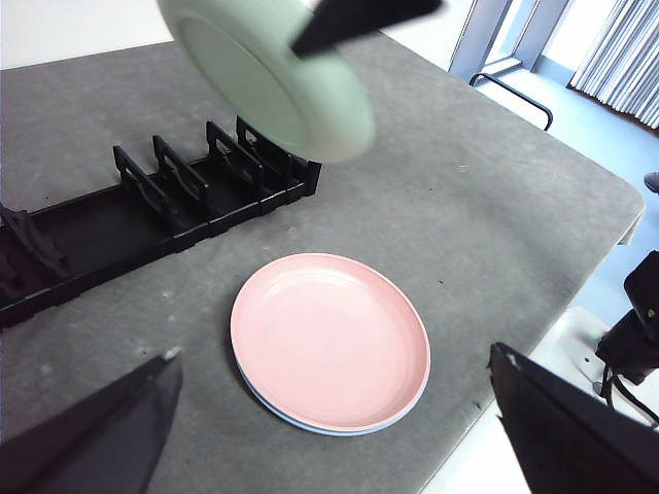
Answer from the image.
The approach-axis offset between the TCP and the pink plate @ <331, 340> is 31.6 centimeters.
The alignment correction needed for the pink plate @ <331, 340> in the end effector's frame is 0.8 centimeters left and 18.8 centimeters down.
